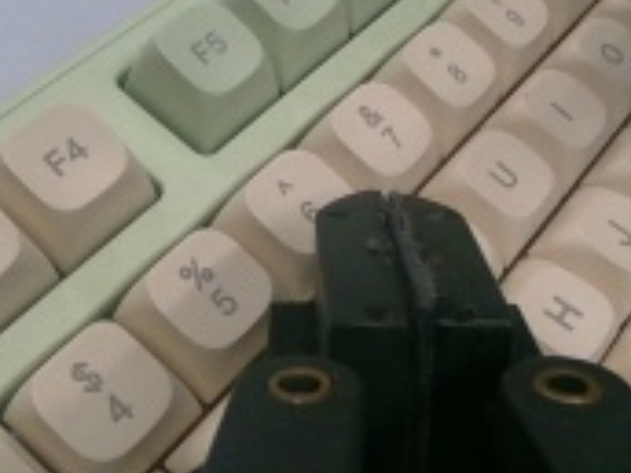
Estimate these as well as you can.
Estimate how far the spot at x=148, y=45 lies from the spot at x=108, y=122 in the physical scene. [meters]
about 0.013 meters
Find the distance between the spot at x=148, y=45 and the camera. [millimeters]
about 119 millimeters
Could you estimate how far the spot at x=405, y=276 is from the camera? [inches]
about 3.2 inches
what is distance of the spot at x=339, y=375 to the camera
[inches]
about 2.8 inches
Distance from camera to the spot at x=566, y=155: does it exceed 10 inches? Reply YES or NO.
NO
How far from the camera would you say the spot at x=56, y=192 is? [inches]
about 4.1 inches
